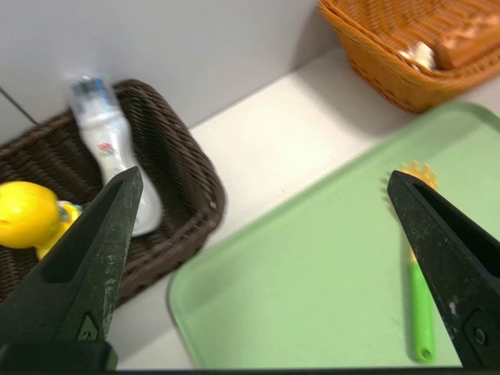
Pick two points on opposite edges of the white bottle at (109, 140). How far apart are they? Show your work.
Physical span ≈ 15.2 cm
Endpoints: (80, 79), (153, 229)
Span in the image = sqrt((153 - 80)^2 + (229 - 79)^2) = 167 px
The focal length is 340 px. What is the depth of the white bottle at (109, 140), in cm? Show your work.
Distance = focal length * physical span / span in the image = 340 * 15.2 / 167 = 30.9 cm
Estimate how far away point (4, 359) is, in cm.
5.6
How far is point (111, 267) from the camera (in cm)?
9.0
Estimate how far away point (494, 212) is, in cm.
30.4
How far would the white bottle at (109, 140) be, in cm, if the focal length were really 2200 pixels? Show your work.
Distance = focal length * physical span / span in the image = 2200 * 15.2 / 167 = 200.2 cm
